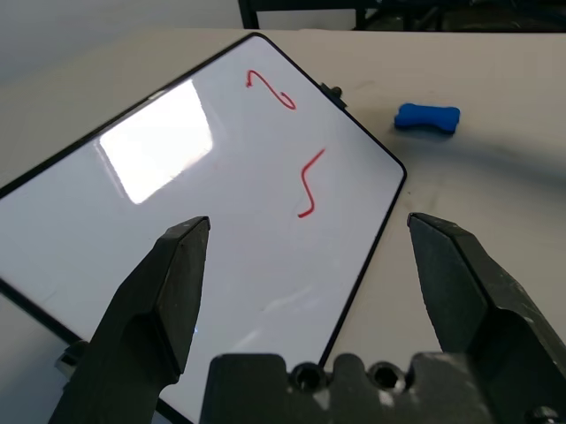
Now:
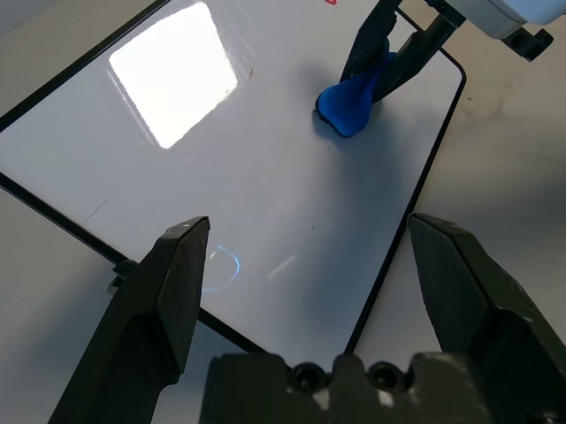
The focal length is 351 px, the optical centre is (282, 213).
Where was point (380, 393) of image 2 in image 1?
on the gripper
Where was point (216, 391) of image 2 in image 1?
on the gripper
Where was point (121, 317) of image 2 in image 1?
on the gripper
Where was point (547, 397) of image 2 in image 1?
on the gripper
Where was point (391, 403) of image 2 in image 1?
on the gripper
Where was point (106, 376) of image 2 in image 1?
on the gripper
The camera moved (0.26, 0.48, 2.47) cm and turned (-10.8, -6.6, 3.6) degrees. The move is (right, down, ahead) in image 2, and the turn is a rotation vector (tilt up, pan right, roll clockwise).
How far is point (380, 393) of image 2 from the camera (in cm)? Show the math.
In image 1: it moves with the camera, so can't triangulate
Estimated depth ≈ 5.7 cm
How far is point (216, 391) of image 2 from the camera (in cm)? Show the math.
In image 1: it moves with the camera, so can't triangulate
Estimated depth ≈ 5.9 cm
